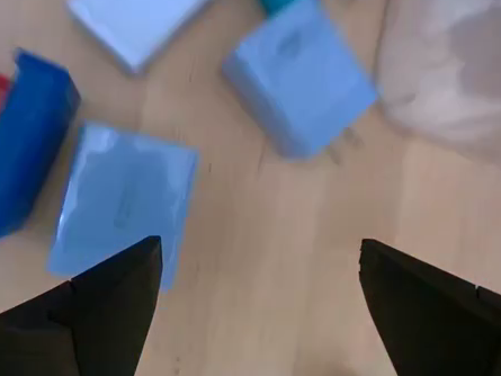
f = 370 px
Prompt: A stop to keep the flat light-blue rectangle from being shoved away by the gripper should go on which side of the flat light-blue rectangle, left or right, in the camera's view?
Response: left

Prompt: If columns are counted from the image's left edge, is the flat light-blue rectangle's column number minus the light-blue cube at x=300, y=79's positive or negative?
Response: negative

